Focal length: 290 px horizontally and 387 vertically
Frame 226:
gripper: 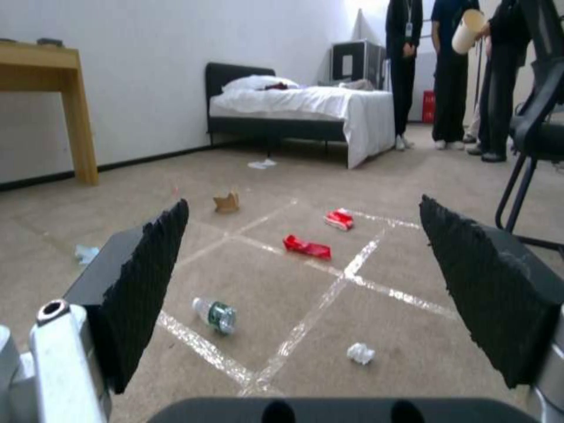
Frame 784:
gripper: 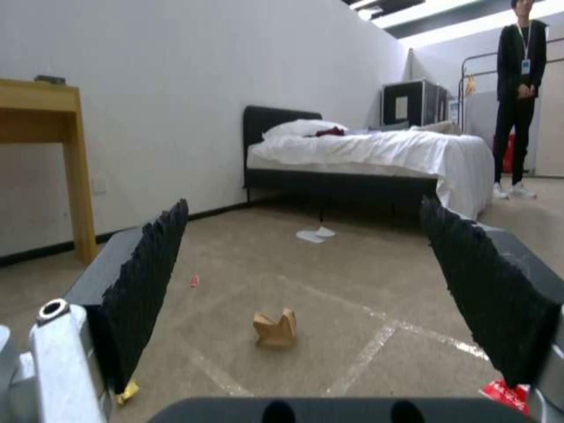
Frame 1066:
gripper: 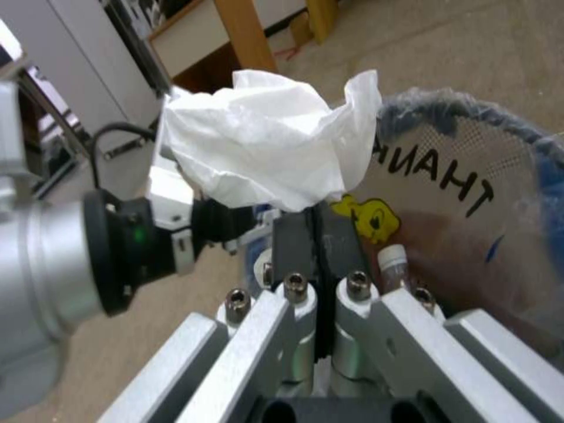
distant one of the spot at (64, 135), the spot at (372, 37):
spot at (64, 135)
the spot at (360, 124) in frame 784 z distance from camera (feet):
16
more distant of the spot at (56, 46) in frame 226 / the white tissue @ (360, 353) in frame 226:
spot at (56, 46) in frame 226
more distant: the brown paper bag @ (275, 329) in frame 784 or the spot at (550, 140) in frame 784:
spot at (550, 140) in frame 784
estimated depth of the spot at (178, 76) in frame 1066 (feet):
4
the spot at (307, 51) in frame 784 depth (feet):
12
